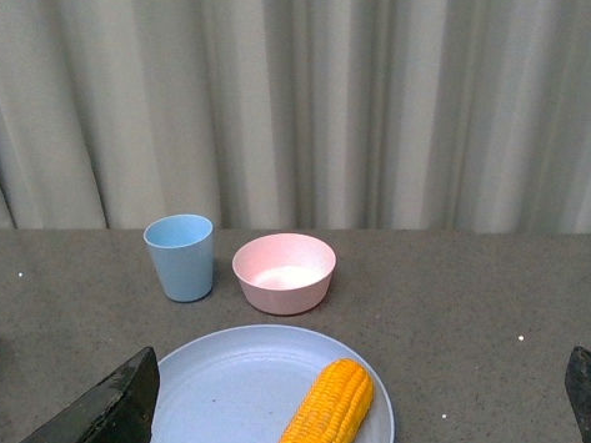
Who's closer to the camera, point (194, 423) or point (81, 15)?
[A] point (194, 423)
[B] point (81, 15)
[A] point (194, 423)
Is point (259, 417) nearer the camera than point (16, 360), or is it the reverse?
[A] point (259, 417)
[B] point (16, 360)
[A] point (259, 417)
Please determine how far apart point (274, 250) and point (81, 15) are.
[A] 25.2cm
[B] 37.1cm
[B] 37.1cm
